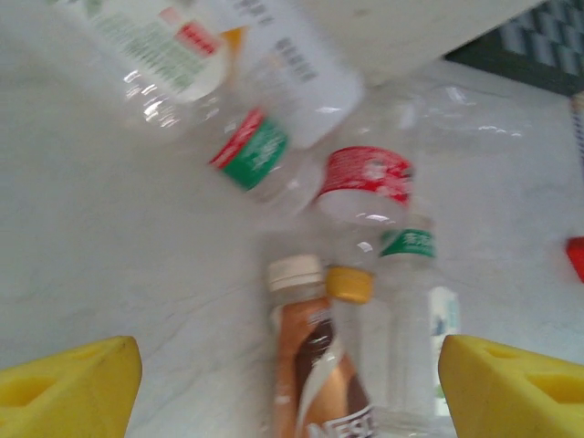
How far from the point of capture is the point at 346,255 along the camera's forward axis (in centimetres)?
27.2

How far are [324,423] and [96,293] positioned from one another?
0.434ft

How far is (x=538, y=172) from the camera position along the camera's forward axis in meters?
0.477

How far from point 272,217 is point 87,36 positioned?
0.142 m

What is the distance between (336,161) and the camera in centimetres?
23.6

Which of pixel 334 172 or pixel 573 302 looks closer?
pixel 334 172

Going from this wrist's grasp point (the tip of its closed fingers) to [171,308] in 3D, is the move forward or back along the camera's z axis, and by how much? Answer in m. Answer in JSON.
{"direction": "forward", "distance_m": 0.105}

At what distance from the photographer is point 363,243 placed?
28.1cm

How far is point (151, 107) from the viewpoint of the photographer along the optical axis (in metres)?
0.155

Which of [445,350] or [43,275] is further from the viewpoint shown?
[43,275]

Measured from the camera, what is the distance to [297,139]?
0.208 meters

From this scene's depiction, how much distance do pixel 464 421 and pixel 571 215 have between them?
56.6 centimetres

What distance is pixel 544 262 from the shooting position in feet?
1.446

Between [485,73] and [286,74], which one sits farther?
[485,73]

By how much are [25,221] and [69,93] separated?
7.1 centimetres

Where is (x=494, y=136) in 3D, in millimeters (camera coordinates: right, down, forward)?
(251, -101, 430)

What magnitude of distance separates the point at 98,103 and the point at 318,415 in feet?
0.667

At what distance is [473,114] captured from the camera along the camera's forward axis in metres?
0.412

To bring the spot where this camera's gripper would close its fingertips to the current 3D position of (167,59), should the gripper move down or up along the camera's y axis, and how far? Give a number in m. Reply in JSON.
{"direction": "up", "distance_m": 0.106}

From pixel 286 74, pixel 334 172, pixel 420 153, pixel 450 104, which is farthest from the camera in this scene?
pixel 450 104

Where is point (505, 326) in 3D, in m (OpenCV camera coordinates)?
(0.230, 0.111, 0.372)

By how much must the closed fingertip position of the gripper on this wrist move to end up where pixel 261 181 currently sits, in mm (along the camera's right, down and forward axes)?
(-14, -56, 101)

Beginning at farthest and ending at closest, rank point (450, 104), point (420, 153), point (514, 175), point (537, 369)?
point (514, 175), point (450, 104), point (420, 153), point (537, 369)

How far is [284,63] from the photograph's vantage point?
7.49 inches

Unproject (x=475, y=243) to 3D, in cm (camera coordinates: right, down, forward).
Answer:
(19.6, 2.4, 36.8)

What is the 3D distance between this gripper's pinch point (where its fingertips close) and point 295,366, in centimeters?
11.1

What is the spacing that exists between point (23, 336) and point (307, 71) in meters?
0.190
